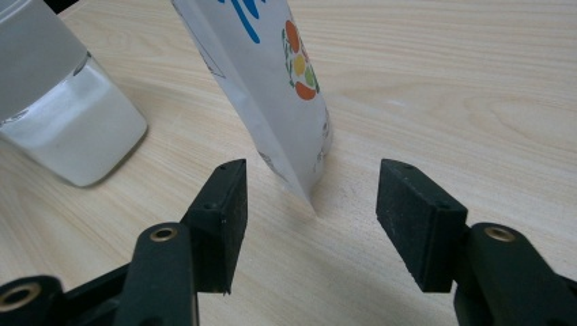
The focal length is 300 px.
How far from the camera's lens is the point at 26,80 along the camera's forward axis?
15.6cm

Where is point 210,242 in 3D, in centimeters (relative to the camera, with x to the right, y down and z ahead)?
(-1.8, 1.9, 7.0)

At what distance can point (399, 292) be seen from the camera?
12.7 cm

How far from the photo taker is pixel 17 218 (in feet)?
0.682

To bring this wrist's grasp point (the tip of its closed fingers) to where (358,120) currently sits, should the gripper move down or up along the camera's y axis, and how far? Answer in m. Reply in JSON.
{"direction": "up", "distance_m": 0.034}

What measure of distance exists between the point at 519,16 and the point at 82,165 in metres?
0.321

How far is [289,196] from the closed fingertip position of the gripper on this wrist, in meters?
0.057

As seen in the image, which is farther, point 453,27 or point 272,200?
point 453,27

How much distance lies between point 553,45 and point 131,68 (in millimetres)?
345

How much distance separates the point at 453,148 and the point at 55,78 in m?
0.227

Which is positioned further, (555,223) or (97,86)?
(97,86)

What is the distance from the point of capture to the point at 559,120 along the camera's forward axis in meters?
0.157

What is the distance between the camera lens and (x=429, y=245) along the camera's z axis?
0.072 meters

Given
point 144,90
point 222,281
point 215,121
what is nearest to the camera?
point 222,281

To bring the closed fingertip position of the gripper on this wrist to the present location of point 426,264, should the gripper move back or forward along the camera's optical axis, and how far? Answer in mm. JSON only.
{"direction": "back", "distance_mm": 39}

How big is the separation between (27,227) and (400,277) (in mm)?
238

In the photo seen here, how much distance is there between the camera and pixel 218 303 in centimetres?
14.1

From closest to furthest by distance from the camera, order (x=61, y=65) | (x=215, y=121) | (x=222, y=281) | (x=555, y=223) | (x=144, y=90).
(x=222, y=281) < (x=555, y=223) < (x=61, y=65) < (x=215, y=121) < (x=144, y=90)

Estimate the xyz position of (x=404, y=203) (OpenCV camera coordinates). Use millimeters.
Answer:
(33, 11, 83)

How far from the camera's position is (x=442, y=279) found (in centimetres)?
7.3

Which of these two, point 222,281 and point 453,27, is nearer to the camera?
point 222,281

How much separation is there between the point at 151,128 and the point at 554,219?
25.3 cm

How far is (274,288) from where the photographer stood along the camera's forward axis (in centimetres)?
14.0

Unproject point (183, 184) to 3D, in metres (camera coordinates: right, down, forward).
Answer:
(-0.068, 0.014, 0.191)

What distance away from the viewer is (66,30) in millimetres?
171

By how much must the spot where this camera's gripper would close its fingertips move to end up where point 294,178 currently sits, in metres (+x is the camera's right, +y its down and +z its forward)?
(-0.006, 0.001, 0.021)

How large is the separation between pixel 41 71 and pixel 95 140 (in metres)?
0.050
